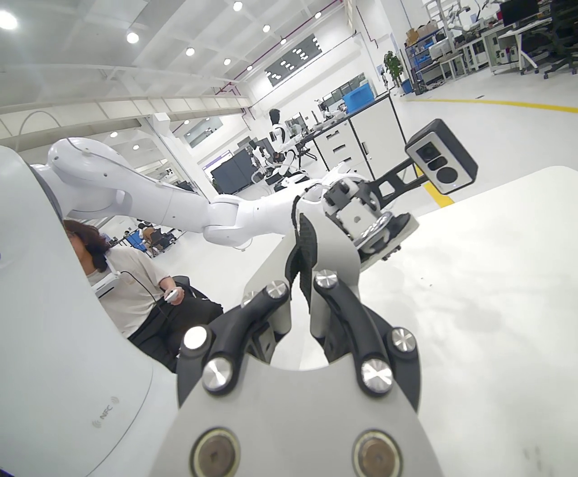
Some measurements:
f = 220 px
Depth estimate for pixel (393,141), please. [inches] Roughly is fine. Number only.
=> 82
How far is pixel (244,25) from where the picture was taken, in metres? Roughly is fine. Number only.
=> 4.28
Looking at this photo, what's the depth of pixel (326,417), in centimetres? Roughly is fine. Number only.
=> 5
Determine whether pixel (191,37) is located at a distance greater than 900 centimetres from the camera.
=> no
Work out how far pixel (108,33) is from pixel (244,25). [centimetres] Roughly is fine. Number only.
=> 268
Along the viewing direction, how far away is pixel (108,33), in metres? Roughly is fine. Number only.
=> 2.69
